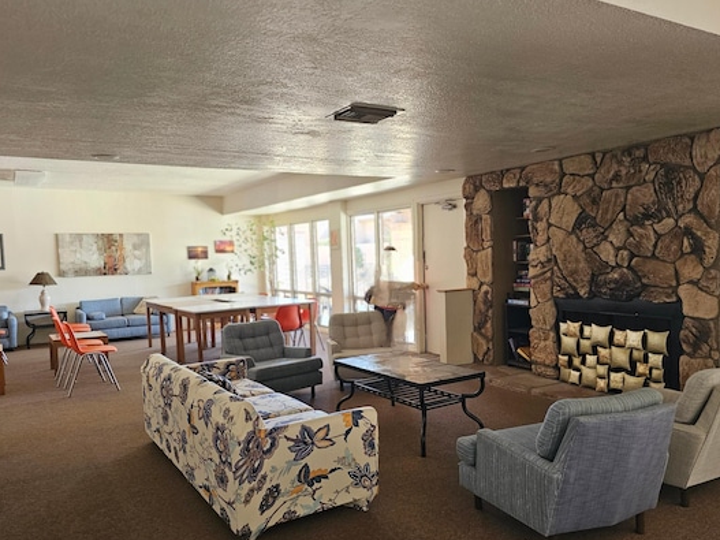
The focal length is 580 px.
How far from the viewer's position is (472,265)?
6950mm

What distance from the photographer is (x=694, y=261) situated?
4.59 metres

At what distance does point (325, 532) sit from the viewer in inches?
117

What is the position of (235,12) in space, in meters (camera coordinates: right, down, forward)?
(-0.45, -0.93, 2.15)

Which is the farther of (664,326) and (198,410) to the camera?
(664,326)

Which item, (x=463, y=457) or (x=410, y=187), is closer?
(x=463, y=457)

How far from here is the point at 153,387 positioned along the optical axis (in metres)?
4.07

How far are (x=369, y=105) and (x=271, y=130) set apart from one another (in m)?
0.95

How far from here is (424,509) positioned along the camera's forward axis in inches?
125

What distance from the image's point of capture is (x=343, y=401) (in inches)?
199

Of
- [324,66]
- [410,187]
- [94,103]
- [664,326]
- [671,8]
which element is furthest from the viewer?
[410,187]

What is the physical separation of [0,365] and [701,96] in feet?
22.7

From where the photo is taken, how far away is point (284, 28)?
230cm

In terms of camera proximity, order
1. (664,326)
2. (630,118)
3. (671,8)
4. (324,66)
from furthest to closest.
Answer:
(664,326)
(630,118)
(324,66)
(671,8)

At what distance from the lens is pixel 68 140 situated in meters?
4.33

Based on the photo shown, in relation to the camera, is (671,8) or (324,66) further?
(324,66)

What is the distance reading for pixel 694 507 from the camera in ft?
9.99

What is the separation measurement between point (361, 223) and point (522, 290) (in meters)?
3.38

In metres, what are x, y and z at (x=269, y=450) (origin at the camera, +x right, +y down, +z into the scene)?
(-0.45, 0.89, 2.84)

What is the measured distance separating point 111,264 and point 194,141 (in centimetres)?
745

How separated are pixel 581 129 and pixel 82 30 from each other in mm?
3420

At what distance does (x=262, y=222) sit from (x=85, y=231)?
3.44 metres

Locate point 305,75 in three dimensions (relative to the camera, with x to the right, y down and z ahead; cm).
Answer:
(-27, -96, 290)
